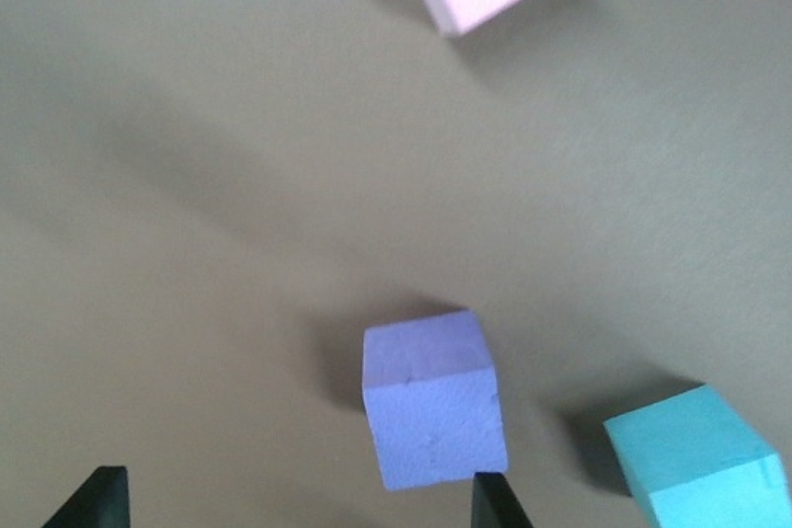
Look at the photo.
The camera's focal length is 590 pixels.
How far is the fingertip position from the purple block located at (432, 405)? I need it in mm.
110
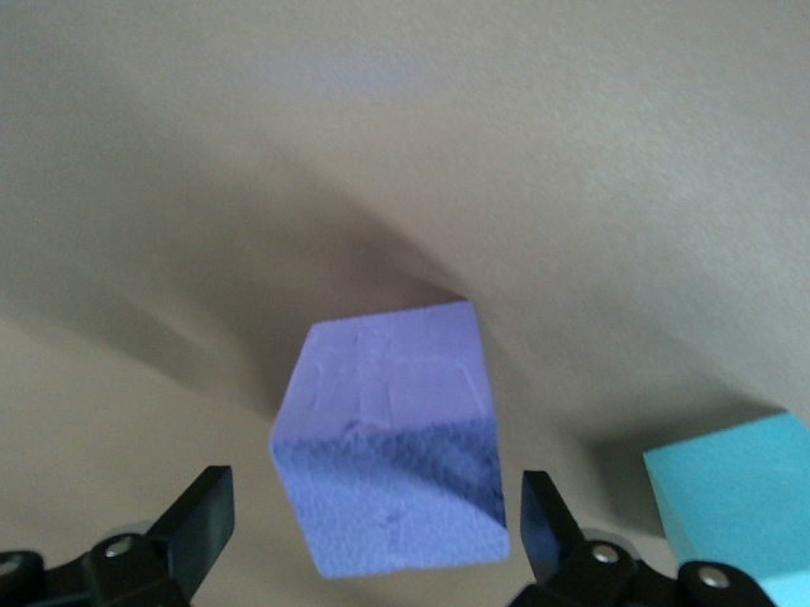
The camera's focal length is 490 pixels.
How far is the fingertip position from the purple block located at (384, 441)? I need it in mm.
50
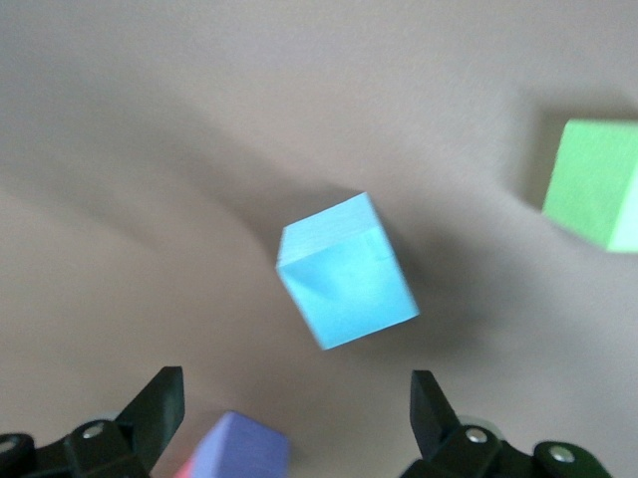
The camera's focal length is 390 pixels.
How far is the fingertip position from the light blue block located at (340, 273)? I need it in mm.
66
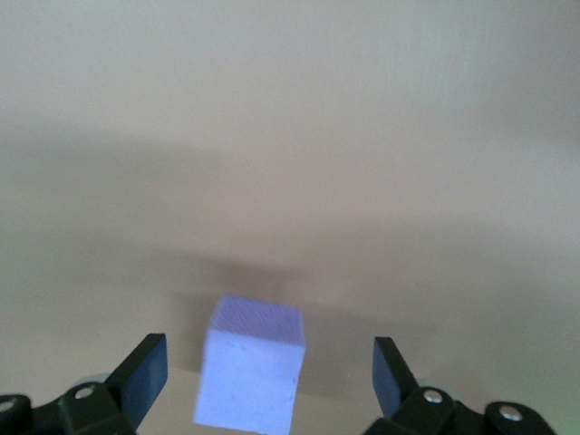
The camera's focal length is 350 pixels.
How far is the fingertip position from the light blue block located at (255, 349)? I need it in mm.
25
